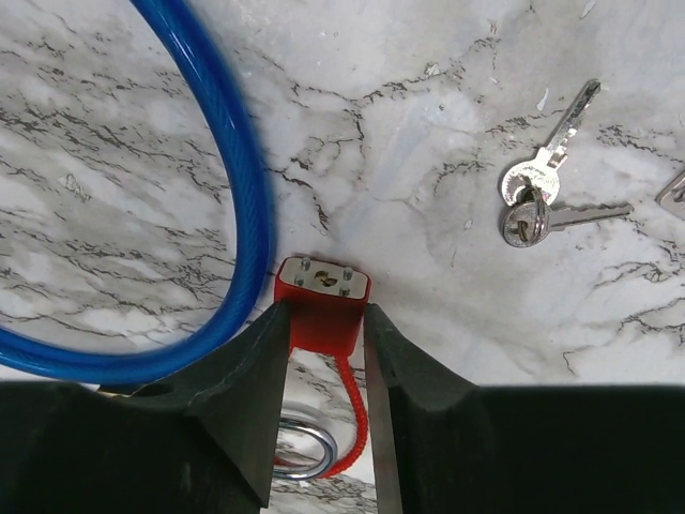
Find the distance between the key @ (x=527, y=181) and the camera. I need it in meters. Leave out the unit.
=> 0.142
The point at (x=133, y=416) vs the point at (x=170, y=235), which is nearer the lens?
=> point at (x=133, y=416)
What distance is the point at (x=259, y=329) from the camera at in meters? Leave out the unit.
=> 0.115
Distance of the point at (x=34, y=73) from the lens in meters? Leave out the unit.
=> 0.132
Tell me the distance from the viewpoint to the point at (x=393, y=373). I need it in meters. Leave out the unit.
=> 0.085
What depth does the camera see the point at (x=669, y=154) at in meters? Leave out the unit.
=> 0.136
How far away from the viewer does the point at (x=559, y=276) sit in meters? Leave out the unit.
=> 0.162
